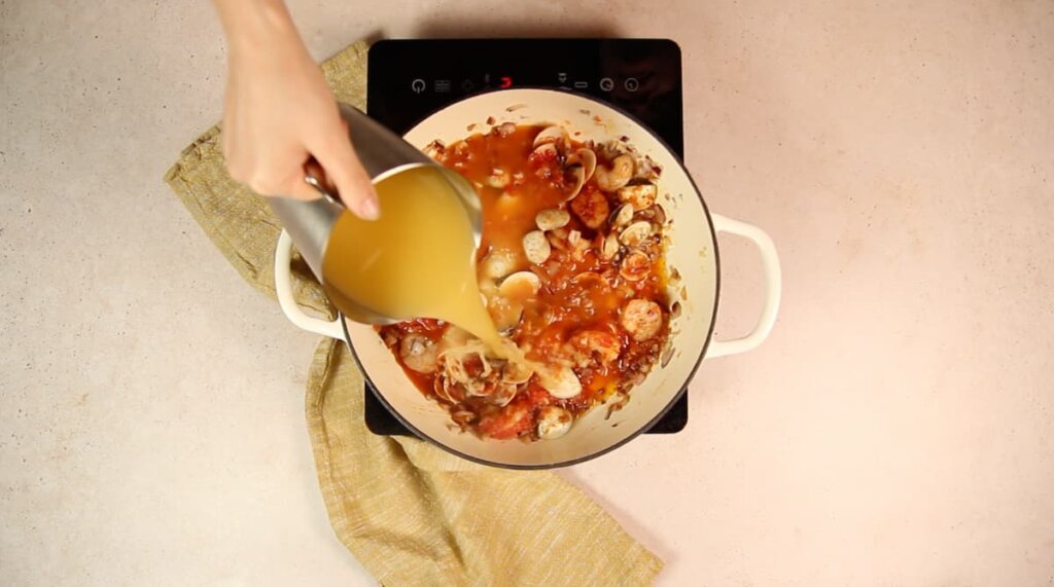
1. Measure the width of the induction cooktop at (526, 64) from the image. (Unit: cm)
About 24.7cm
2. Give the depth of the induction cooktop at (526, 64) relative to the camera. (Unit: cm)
About 98.6cm
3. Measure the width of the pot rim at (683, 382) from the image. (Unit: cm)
About 29.9cm
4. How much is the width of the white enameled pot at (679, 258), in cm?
About 30.8cm
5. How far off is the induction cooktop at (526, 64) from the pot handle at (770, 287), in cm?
About 28.5cm
